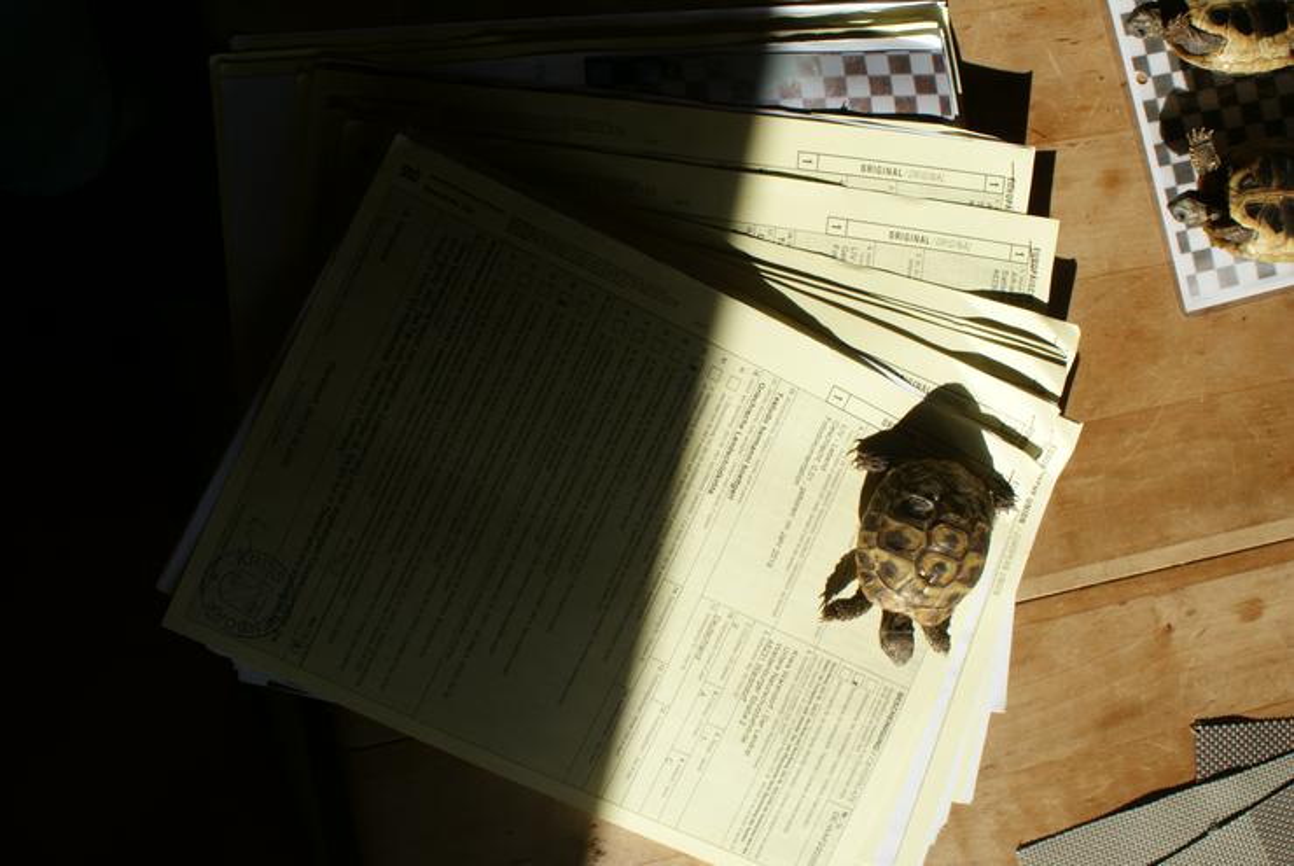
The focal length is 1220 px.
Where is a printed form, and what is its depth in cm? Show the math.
Location: (700, 137)
Endpoints: (312, 84), (1030, 174)
Span in the image = sqrt((1030 - 312)^2 + (174 - 84)^2) = 724 px
Real span: about 29.3 cm
Distance = focal length * real span / span in the image = 1220 * 29.3 / 724 = 49.4 cm
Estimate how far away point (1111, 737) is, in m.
0.534
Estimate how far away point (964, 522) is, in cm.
48.6
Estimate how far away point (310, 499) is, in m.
0.462
